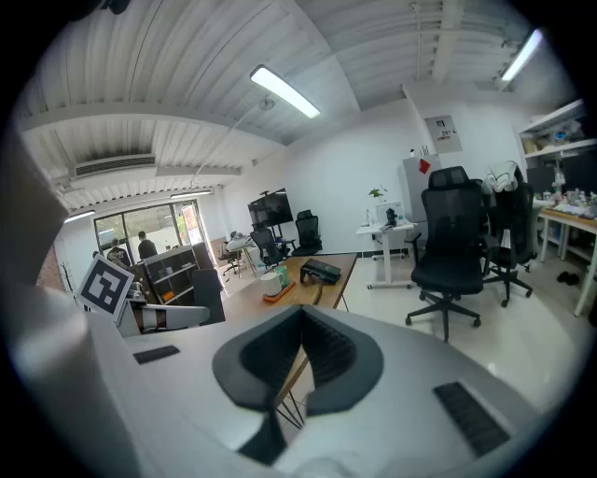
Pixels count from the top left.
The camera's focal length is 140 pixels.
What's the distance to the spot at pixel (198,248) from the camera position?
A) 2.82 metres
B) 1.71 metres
B
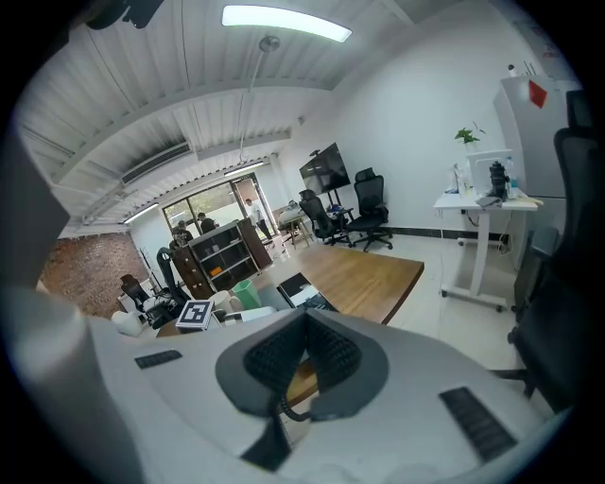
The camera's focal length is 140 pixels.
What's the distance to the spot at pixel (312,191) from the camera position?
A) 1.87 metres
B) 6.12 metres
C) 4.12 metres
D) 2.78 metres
A
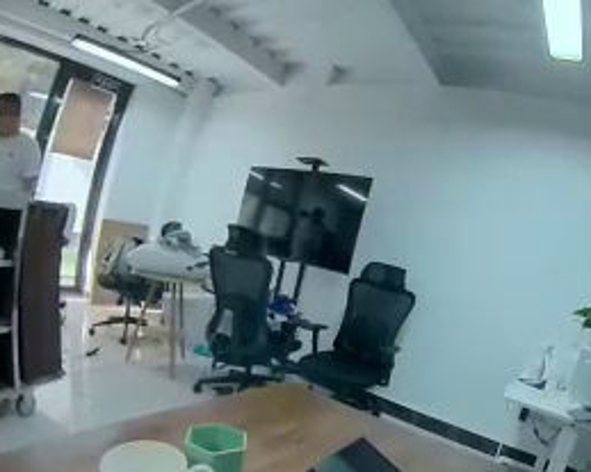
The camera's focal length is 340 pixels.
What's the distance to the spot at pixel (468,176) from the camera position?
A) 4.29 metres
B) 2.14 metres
B
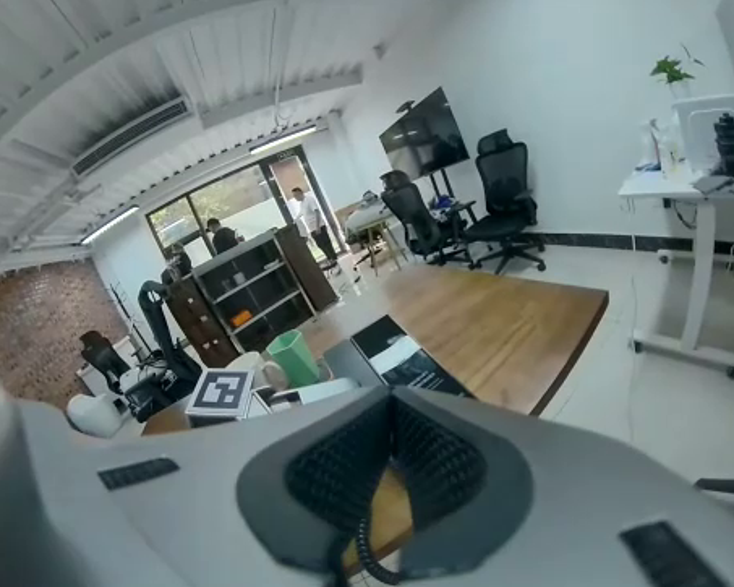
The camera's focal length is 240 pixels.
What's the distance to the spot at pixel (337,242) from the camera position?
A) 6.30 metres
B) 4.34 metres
B
